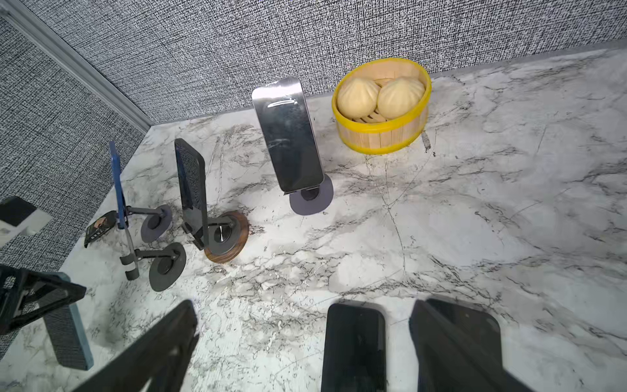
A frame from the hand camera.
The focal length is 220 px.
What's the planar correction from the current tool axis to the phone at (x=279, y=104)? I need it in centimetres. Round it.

left by 4, then up by 5

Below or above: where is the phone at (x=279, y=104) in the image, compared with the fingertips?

above

